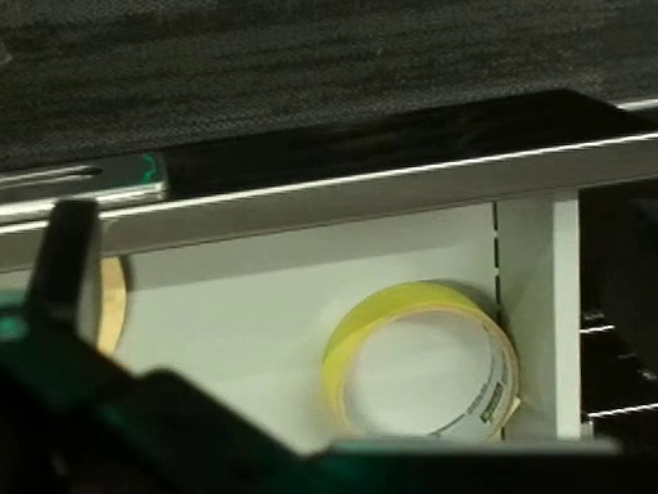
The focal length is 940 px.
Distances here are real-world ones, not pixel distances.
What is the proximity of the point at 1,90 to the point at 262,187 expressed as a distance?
98.4cm

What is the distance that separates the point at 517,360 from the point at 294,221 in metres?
0.160

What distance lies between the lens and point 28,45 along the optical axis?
121.8 cm

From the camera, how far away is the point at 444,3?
4.232ft

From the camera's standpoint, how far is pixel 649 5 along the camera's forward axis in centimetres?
133.6

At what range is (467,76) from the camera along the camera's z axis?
1324 mm

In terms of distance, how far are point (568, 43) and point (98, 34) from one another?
2.098ft

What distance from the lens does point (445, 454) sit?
0.100 meters

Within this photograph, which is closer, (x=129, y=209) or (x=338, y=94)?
(x=129, y=209)

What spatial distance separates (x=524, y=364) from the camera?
1.538ft

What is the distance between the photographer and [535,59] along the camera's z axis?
1.332m

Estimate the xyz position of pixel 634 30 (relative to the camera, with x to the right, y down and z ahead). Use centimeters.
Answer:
(40.9, -29.6, 134.2)

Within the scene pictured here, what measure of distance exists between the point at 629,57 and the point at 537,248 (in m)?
1.012

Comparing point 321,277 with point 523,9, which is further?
point 523,9

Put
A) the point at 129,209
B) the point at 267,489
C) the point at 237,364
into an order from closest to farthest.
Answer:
the point at 267,489 < the point at 129,209 < the point at 237,364

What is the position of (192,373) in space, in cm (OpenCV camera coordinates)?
(-6.7, 6.1, 45.6)

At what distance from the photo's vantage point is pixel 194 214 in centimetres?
35.7

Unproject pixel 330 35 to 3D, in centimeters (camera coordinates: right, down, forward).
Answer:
(0.2, -28.7, 127.9)

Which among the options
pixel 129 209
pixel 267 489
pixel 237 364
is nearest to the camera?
pixel 267 489

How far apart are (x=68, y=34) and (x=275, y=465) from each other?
122.6 cm

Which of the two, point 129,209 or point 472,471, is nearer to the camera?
point 472,471

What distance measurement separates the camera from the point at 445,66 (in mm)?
1315

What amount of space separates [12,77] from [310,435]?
0.917m
